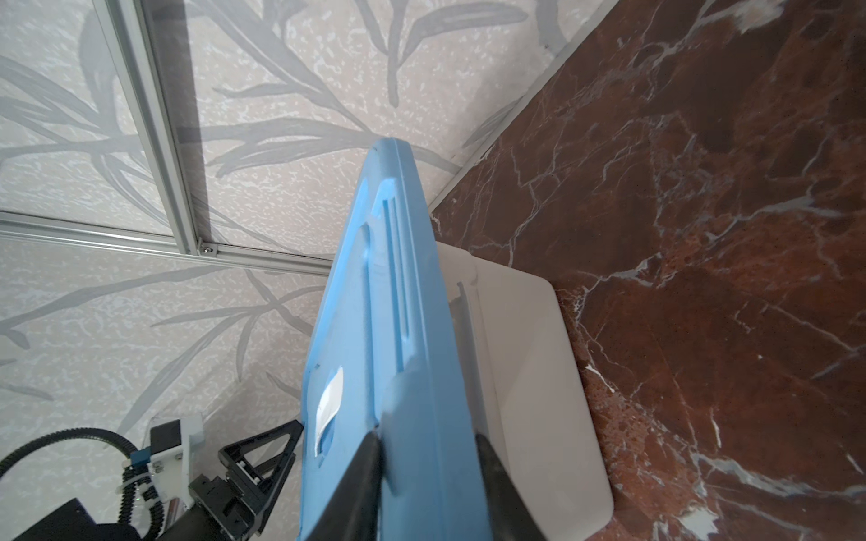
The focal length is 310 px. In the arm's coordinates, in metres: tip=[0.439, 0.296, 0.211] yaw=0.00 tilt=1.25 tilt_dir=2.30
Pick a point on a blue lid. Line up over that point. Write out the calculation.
Blue lid: at (410, 369)
Spot straight below the gripper: (716, 412)
Offset right in the picture ~ 0.014 m, ignoring height (the point only appears left of the landing spot because of the viewpoint)
Offset up in the picture ~ 0.021 m
Picture right, in the arm's axes = (cos(yaw), sin(yaw)) = (cos(0.00), sin(0.00)) = (1.000, 0.000)
Picture up, in the arm's axes = (-sin(yaw), cos(yaw)) = (0.000, 1.000)
Move = offset right * picture right + offset up * picture up = 0.014 * (1.000, 0.000) + 0.021 * (0.000, 1.000) = (0.014, 0.021) m
Goal = tip + move = (0.439, 0.296) + (0.014, 0.021) = (0.453, 0.317) m
Length of the move = sqrt(0.014**2 + 0.021**2) = 0.025 m
Lined up already (within 0.02 m)? 0.025 >= 0.02, so no
